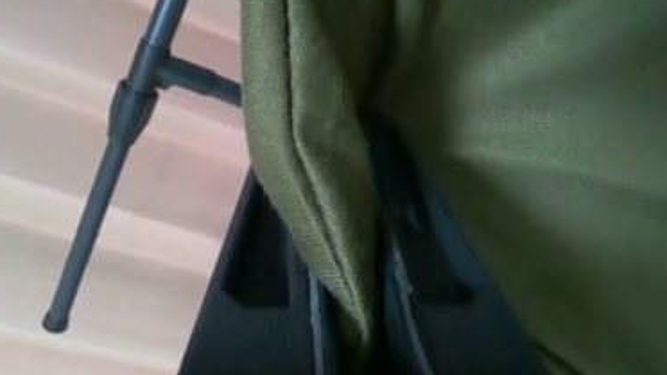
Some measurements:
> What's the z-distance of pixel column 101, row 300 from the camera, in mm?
I'd estimate 922 mm.
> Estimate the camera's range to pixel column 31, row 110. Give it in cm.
Depth: 74.9 cm.
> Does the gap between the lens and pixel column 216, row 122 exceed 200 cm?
no
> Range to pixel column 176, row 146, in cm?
The camera is 81.6 cm from pixel column 176, row 146.
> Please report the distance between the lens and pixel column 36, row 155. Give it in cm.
Roughly 78.5 cm from the viewpoint.
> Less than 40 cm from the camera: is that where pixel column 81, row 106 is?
no
